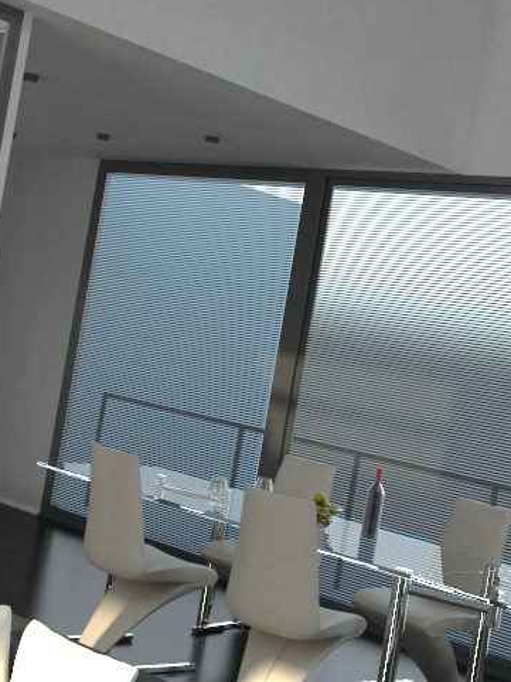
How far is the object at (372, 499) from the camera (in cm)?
580.5
